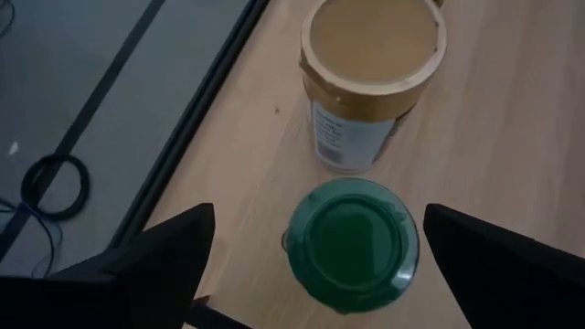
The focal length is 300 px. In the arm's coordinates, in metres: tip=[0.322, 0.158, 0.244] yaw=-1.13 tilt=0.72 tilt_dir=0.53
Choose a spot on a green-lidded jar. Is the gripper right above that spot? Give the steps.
Green-lidded jar: pixel (353, 239)
Spot straight below the gripper: (322, 219)
Error right in the image ≈ 0.010 m
Error up in the image ≈ -0.008 m
Image right, in the arm's axes = (cos(yaw), sin(yaw)) = (cos(-1.13), sin(-1.13)) = (0.427, -0.904)
Image up, in the arm's axes = (-sin(yaw), cos(yaw)) = (0.904, 0.427)
Move = error right * image right + error up * image up = 0.010 * (0.427, -0.904) + (-0.008) * (0.904, 0.427) = (-0.003, -0.012) m
Goal = tip + move = (0.322, 0.158) + (-0.003, -0.012) = (0.319, 0.146) m
Length of the move = sqrt((-0.003)^2 + (-0.012)^2) = 0.012 m
Lined up (within 0.02 m)? 0.012 < 0.02, so yes
